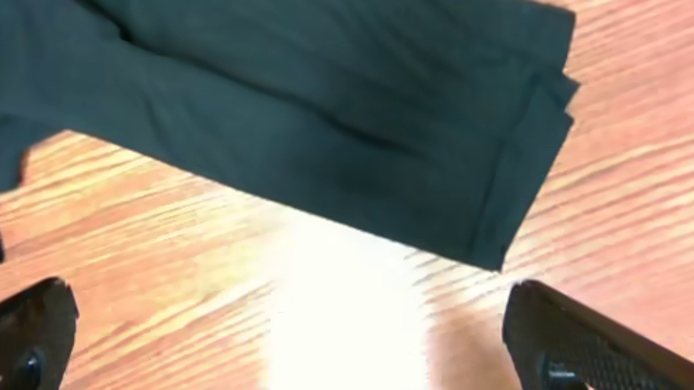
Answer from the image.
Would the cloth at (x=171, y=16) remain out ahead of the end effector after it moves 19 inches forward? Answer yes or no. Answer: no
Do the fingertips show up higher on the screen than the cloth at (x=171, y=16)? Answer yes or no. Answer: no
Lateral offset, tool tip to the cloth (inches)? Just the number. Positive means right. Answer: -3.2
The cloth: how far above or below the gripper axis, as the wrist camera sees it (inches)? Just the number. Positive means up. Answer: 0.6
